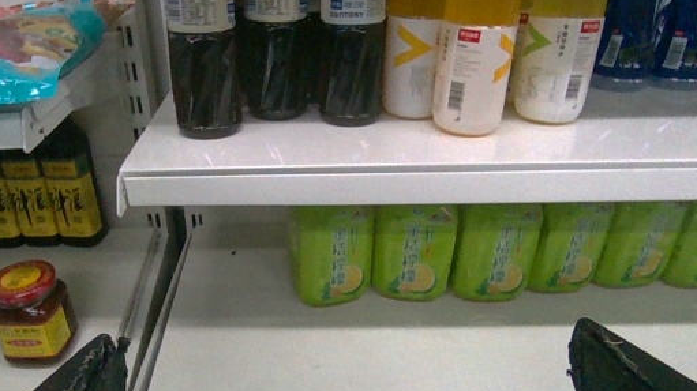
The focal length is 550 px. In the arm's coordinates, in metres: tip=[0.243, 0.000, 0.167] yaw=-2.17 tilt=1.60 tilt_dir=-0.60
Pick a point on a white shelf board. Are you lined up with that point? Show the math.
White shelf board: pixel (334, 166)
Where the gripper would land, going straight down: below the image
Gap right in the image ~ 0.031 m
Gap up in the image ~ 0.365 m
Image right, in the arm's axes = (cos(yaw), sin(yaw)) = (cos(-2.17), sin(-2.17)) = (-0.564, -0.826)
Image up, in the arm's axes = (-sin(yaw), cos(yaw)) = (0.826, -0.564)
Move = gap right * image right + gap up * image up = 0.031 * (-0.564, -0.826) + 0.365 * (0.826, -0.564) = (0.284, -0.231) m
New position = tip + move = (0.243, 0.000) + (0.284, -0.231) = (0.527, -0.231) m
Length of the move = sqrt(0.284**2 + (-0.231)**2) = 0.366 m
Lined up (within 0.02 m)? 0.366 >= 0.02, so no
